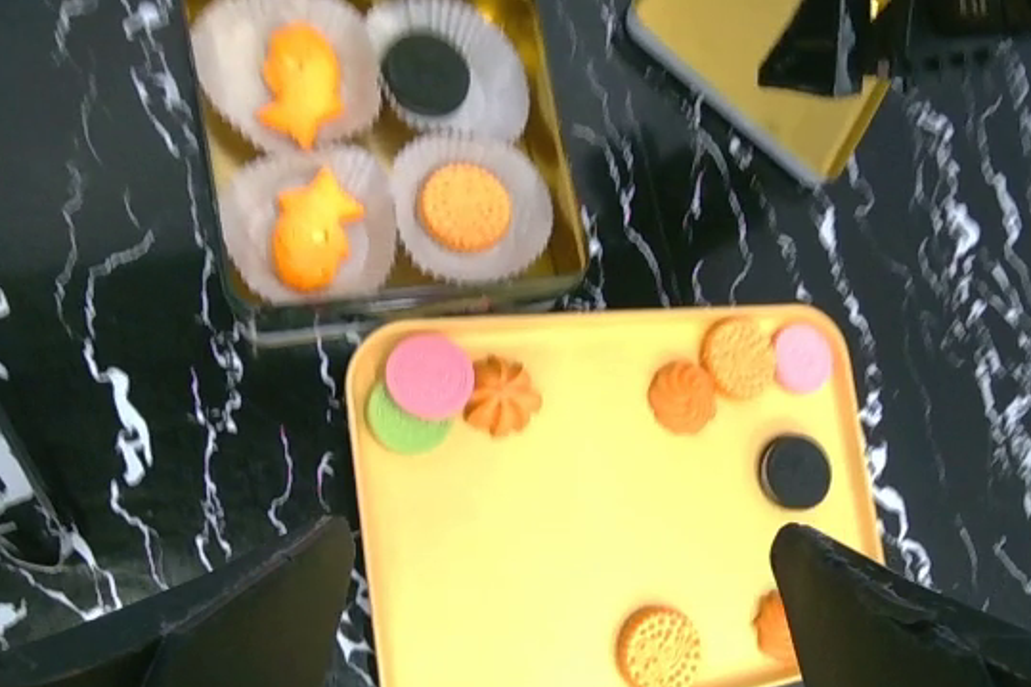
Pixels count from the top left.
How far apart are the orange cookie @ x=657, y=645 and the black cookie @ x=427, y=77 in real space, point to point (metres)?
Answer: approx 0.326 m
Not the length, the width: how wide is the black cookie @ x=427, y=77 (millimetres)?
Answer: 44 mm
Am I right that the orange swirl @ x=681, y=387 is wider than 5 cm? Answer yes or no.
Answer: no
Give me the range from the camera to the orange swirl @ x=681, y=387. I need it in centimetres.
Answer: It's 42.5 cm away.
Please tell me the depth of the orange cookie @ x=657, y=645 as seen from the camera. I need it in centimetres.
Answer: Somewhere near 39.9 cm.
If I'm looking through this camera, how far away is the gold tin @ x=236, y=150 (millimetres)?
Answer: Depth: 363 mm.
